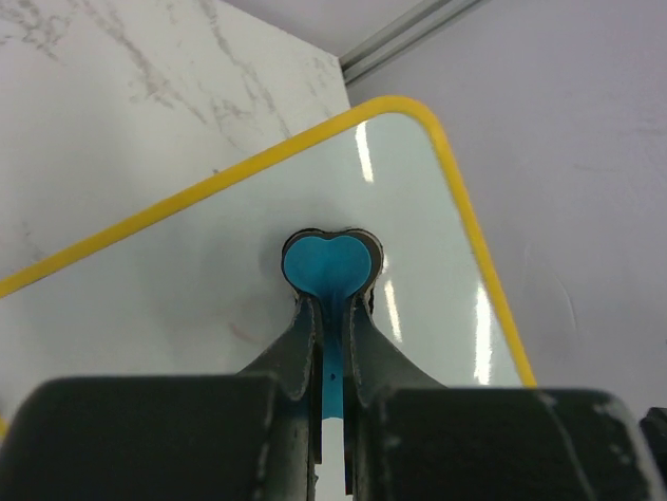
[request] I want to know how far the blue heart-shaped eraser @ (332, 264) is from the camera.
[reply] 139 millimeters.
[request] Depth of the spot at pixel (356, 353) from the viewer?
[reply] 95 millimeters.
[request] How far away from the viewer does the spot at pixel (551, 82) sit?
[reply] 423 millimeters.
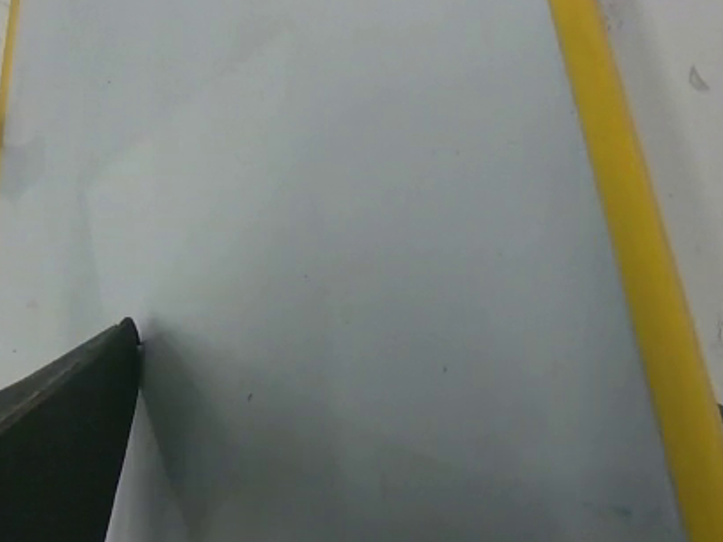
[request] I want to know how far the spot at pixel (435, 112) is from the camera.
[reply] 123 millimeters.
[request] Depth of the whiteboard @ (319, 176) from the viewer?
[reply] 134 millimeters.
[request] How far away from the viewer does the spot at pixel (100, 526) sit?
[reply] 125 millimeters.
